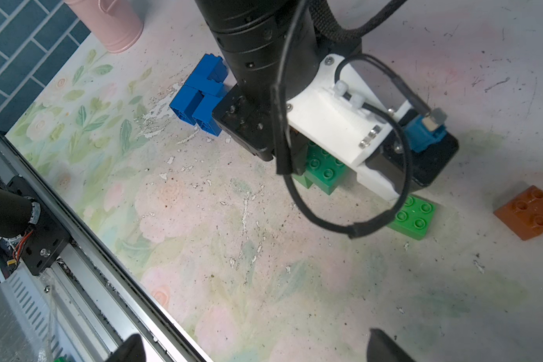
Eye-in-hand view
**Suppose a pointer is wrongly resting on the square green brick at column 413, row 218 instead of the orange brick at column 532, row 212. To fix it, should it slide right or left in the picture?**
right

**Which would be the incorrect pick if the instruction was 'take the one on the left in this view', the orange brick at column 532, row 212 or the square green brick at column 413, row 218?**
the orange brick

